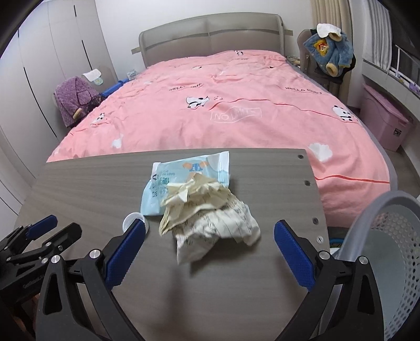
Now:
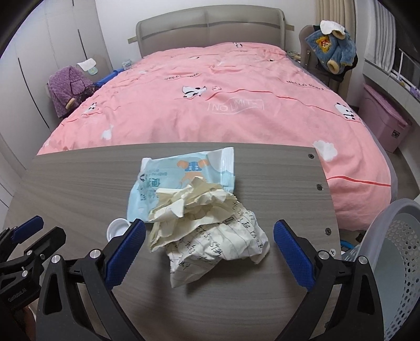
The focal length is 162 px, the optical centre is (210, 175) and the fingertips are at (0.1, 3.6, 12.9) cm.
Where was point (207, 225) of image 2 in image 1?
[206, 210]
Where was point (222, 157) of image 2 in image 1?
[220, 159]
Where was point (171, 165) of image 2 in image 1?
[178, 166]
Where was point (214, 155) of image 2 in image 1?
[213, 158]
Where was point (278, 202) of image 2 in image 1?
[269, 196]
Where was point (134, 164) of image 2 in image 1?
[145, 168]
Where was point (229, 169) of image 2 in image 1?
[225, 169]
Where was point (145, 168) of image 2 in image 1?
[156, 169]
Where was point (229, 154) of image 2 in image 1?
[225, 157]
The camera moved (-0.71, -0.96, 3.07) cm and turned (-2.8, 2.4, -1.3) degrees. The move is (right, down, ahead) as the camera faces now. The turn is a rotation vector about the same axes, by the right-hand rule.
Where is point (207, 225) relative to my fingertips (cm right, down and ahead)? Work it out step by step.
In image 1: (206, 210)
Lens distortion: too large to triangulate
Depth by eye: about 9.6 cm
Right of the camera = (x - centre x) * depth / focal length = (207 - 210) * 9.6 / 162 = -0.2 cm
Down from the camera = (y - centre y) * depth / focal length = (225 - 175) * 9.6 / 162 = 3.0 cm
From the fingertips = (right, down, depth) - fingertips = (-0.2, 3.0, 9.6) - (0.1, 3.6, 12.9) = (-0.3, -0.6, -3.3) cm
Between the fingers? maybe
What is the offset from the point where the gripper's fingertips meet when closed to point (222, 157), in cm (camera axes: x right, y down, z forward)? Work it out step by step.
In image 1: (220, 159)
Lens distortion: small
Corrected for the turn = (220, 159) rotated by (2.8, -2.4, 1.3) degrees = (214, 151)
Parallax in x = 214 - 222 = -8 px, too small to triangulate
Depth by eye: about 14.0 cm
Right of the camera = (x - centre x) * depth / focal length = (222 - 210) * 14.0 / 162 = 1.0 cm
Down from the camera = (y - centre y) * depth / focal length = (157 - 175) * 14.0 / 162 = -1.6 cm
From the fingertips = (right, down, depth) - fingertips = (1.0, -1.6, 14.0) - (0.1, 3.6, 12.9) = (0.9, -5.2, 1.1) cm
Between the fingers? no
